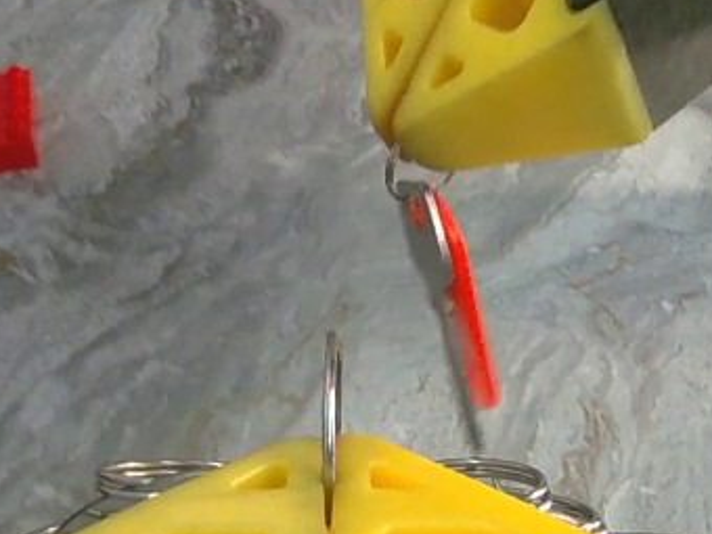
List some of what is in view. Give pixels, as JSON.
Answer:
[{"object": "thin silver wire keyring", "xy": [327, 390]}, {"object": "red-headed silver key", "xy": [463, 302]}]

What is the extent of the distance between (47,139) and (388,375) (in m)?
0.225

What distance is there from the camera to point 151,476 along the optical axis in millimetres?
306

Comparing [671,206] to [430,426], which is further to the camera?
[671,206]

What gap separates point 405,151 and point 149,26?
1.342 ft

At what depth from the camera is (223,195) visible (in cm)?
40.3

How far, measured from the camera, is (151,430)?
319 millimetres

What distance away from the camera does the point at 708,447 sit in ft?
1.077

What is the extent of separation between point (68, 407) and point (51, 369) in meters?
0.020

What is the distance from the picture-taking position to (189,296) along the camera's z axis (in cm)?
36.2

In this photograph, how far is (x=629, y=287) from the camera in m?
0.378

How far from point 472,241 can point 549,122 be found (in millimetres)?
264

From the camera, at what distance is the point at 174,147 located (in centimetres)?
42.6

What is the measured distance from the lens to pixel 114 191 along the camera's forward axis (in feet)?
1.318

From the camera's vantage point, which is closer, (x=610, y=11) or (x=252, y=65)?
(x=610, y=11)

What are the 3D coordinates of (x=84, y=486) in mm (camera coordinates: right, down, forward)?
(-99, 79, 303)

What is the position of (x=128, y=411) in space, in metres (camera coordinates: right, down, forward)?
(-0.089, 0.056, 0.323)

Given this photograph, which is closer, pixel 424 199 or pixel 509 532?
pixel 509 532
